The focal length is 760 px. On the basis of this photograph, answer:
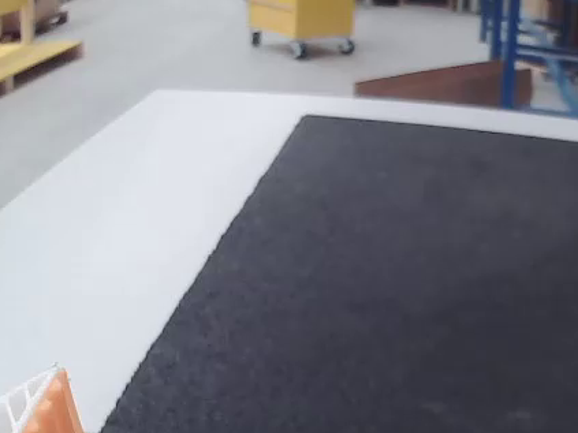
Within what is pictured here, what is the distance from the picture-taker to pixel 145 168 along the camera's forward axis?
62.0 cm

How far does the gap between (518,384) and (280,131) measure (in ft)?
1.20

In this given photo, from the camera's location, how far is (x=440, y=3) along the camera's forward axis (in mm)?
4193

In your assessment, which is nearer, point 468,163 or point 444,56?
point 468,163

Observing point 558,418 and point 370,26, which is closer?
point 558,418

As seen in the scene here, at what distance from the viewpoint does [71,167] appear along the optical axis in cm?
63.7

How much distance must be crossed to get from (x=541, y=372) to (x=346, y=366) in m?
0.11

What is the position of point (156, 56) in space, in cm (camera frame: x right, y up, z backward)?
(-61.3, 72.9, -330.0)

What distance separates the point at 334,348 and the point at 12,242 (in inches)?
10.76

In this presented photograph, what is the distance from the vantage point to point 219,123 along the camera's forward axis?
0.69 metres

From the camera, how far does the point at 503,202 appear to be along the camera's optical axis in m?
0.55

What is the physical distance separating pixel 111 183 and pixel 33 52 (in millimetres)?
3134

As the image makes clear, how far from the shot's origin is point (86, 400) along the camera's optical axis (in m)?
0.38

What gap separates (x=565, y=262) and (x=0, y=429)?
432 mm

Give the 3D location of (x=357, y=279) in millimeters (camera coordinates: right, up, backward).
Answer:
(42, -39, -464)

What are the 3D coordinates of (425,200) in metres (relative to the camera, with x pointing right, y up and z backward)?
(0.100, 0.012, -0.550)

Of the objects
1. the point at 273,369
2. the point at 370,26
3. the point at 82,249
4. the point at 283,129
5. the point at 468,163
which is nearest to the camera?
the point at 273,369

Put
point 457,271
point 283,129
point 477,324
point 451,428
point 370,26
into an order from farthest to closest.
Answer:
point 370,26, point 283,129, point 457,271, point 477,324, point 451,428

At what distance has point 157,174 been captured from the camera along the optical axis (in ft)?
2.00

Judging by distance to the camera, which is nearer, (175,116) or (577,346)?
(577,346)

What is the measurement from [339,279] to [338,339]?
0.191 ft

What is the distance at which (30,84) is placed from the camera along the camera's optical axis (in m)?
3.13

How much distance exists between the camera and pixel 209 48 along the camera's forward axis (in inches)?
132.99
